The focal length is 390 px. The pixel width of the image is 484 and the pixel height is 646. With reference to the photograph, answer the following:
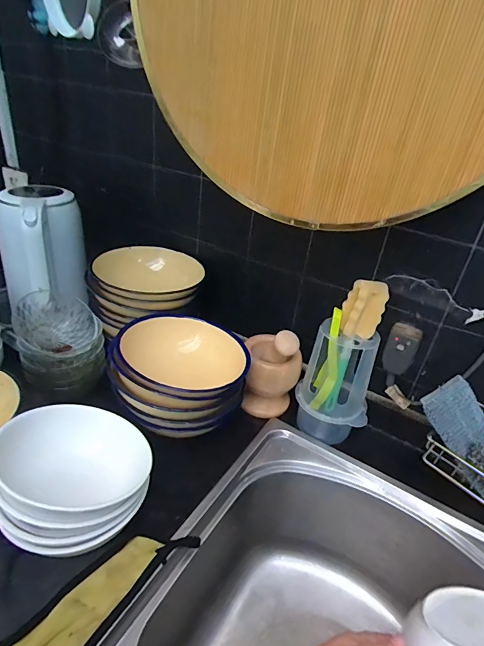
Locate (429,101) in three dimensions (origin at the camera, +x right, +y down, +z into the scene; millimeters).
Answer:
(183, -215, 385)

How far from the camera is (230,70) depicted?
16.87 inches

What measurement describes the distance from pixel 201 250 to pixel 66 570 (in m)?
0.52

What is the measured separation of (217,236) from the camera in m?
0.72

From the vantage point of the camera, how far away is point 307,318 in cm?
68.3

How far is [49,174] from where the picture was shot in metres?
0.85

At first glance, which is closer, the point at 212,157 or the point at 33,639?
the point at 33,639

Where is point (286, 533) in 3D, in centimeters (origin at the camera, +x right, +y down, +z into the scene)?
(7.2, 33.7, 63.1)

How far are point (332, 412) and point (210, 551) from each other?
0.28 m

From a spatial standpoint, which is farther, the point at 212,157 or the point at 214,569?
the point at 214,569

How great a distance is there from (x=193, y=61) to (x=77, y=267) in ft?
1.62

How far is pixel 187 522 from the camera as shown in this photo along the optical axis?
1.582 feet

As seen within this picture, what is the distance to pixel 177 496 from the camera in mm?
620

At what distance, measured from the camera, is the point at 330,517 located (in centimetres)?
62.8

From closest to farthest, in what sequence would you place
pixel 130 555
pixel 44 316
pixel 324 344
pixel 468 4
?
pixel 468 4 → pixel 130 555 → pixel 324 344 → pixel 44 316

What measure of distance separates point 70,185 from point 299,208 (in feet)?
1.81

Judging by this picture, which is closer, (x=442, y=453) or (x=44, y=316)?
(x=442, y=453)

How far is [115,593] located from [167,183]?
2.394 ft

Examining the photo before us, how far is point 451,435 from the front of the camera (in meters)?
0.45

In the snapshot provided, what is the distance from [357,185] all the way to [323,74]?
4.59 inches

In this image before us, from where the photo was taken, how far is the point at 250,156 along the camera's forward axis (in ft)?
1.52

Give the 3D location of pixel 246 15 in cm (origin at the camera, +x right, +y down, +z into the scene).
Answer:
(0.4, -31.2, 40.1)

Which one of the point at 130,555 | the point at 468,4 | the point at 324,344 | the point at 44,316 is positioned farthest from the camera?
the point at 44,316
